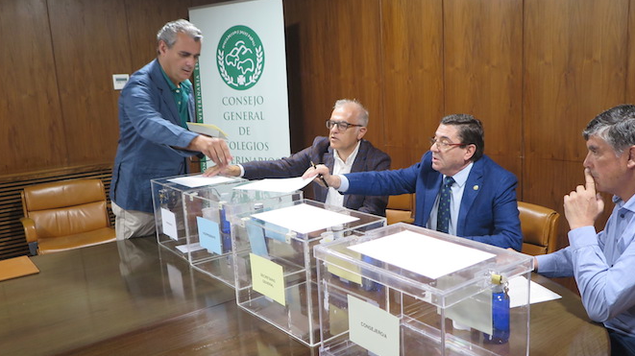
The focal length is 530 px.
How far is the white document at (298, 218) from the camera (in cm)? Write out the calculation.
Edge pixels: (251, 216), (358, 219)
Real span: about 29.0 cm
Span in the image = sqrt((358 - 251)^2 + (219 - 216)^2) = 107 px
Depth = focal length * real span / span in the image = 530 * 29.0 / 107 = 143.6 cm
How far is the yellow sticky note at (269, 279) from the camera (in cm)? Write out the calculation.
Edge pixels: (249, 254), (284, 306)
Real span: about 16.0 cm
Span in the image = sqrt((284 - 249)^2 + (306 - 254)^2) = 63 px
Depth = focal length * real span / span in the image = 530 * 16.0 / 63 = 134.6 cm
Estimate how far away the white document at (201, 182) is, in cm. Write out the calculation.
Edge pixels: (166, 180), (236, 179)
Real span: about 27.3 cm
Span in the image = sqrt((236 - 166)^2 + (180 - 179)^2) = 70 px
Depth = focal length * real span / span in the image = 530 * 27.3 / 70 = 206.7 cm
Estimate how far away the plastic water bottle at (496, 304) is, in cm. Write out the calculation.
Edge pixels: (503, 276), (495, 343)
Real span: about 14.6 cm
Span in the image = sqrt((503 - 495)^2 + (343 - 276)^2) = 67 px
Depth = focal length * real span / span in the image = 530 * 14.6 / 67 = 115.5 cm
